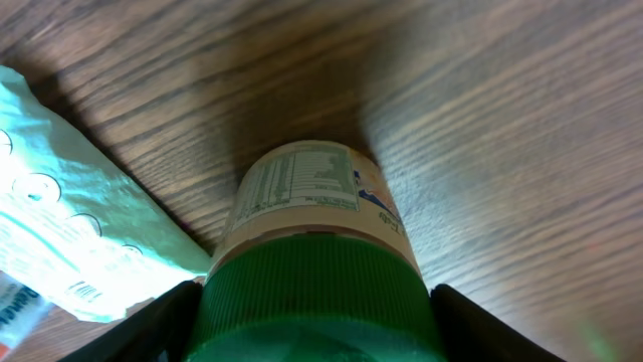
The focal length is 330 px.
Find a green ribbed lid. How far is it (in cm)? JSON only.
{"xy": [315, 298], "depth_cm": 6.6}
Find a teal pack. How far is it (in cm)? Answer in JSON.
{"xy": [98, 251], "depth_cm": 13.5}
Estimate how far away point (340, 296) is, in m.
0.067
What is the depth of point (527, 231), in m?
0.160
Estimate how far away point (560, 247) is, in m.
0.166
